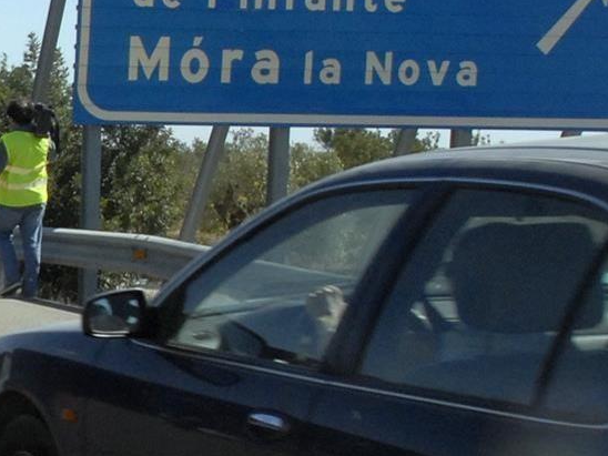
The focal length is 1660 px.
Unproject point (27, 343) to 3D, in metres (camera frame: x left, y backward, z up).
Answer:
(0.87, -5.17, -0.36)

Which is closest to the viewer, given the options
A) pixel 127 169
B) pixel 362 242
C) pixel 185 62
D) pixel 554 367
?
pixel 554 367

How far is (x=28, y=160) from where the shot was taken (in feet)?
47.0

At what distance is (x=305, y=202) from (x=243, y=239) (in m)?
0.25

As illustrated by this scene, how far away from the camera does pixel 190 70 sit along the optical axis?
590 inches

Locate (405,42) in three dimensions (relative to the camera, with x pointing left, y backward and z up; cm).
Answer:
(-93, -1540, 170)

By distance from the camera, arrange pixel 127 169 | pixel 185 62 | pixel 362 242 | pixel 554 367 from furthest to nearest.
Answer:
1. pixel 127 169
2. pixel 185 62
3. pixel 362 242
4. pixel 554 367

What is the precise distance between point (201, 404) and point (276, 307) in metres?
0.32

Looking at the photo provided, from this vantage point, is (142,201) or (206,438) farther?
(142,201)

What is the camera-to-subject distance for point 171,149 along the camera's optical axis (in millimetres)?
31755

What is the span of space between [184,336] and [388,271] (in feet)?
2.68

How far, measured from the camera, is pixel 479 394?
3.59 m

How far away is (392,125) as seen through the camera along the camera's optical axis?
15.5 m

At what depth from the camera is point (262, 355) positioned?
4.22 m

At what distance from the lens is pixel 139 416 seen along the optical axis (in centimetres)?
449

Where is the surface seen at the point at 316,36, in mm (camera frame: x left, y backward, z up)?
(-114, -15225, 1753)

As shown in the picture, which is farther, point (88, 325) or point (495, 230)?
point (88, 325)

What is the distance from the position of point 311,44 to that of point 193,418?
36.6 ft

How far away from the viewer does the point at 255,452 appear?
4017 mm

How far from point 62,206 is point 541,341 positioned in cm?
2656

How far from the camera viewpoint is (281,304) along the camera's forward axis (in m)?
4.31

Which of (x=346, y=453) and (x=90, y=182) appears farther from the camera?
(x=90, y=182)

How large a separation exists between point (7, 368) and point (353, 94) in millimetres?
10378
